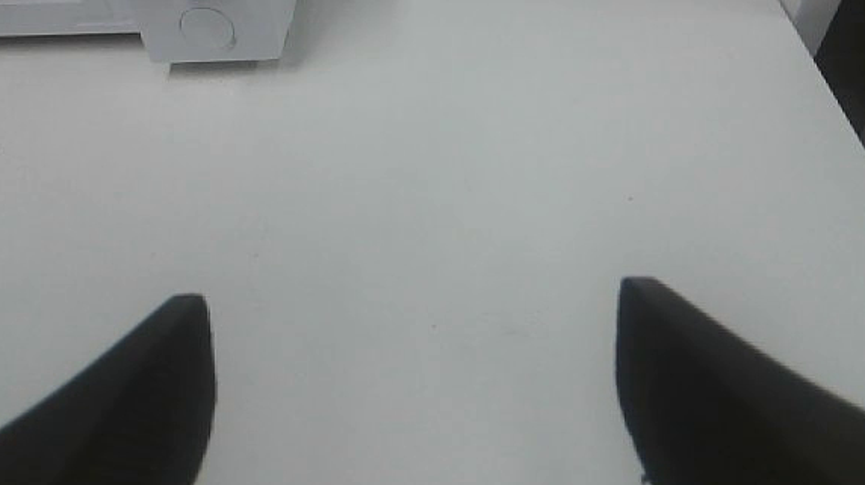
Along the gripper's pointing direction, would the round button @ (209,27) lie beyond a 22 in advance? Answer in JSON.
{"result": false}
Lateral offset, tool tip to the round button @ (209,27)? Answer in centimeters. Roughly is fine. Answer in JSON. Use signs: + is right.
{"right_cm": -12}
